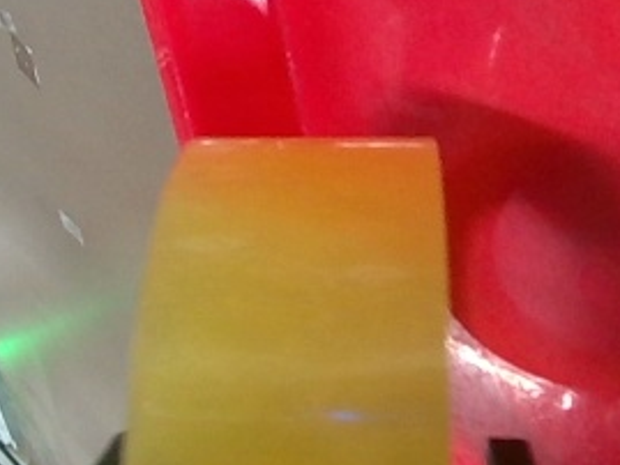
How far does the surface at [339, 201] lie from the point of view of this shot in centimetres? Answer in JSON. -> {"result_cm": 15.3}
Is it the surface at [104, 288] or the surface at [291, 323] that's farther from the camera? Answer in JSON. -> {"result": "surface at [104, 288]"}
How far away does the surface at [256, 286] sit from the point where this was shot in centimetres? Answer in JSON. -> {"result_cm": 14.3}
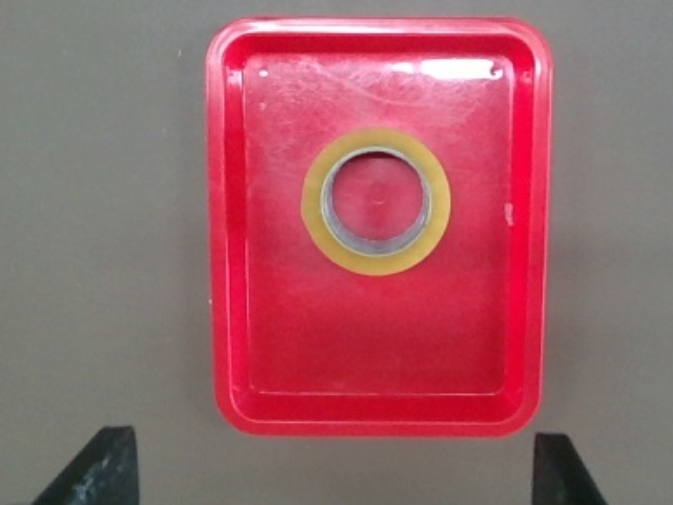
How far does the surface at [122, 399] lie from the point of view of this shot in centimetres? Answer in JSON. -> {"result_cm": 60.5}
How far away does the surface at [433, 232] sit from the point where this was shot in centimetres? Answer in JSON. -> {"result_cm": 50.6}
